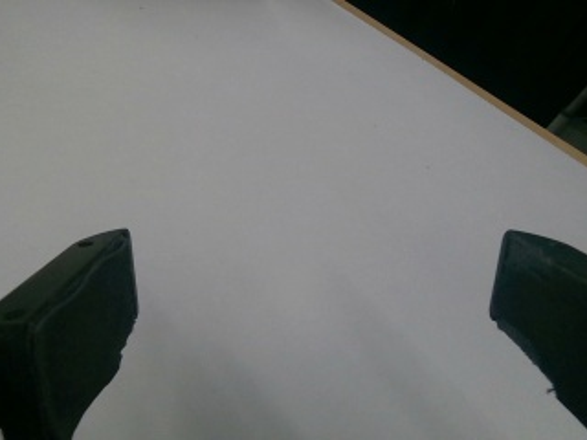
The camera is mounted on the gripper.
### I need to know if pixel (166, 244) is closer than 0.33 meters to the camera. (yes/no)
Yes

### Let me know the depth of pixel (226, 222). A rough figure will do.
0.18 meters

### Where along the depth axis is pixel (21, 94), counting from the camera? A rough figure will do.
0.19 meters

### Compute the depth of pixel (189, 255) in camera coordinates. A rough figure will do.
0.16 meters

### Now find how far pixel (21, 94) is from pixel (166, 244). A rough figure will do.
0.12 meters

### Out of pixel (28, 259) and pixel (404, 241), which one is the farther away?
Pixel (404, 241)

